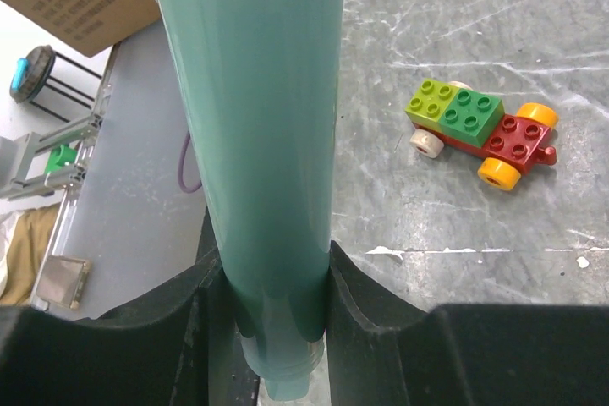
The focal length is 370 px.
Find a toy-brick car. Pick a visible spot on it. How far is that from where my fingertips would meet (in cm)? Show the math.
Where the fingertips would meet: at (280, 247), depth ≈ 14.9 cm
Toy-brick car: at (458, 117), depth ≈ 26.9 cm
Forward = object depth - fingertip depth = 26.9 - 14.9 = 12.0 cm
Right of the fingertips ≈ 12.6 cm
Down from the fingertips ≈ -8.0 cm
Distance = √(forward² + right² + down²) = √(12.0² + 12.6² + (-8.0)²) = 19.2 cm
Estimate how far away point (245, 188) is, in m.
0.08
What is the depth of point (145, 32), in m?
0.79
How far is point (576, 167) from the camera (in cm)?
25.7
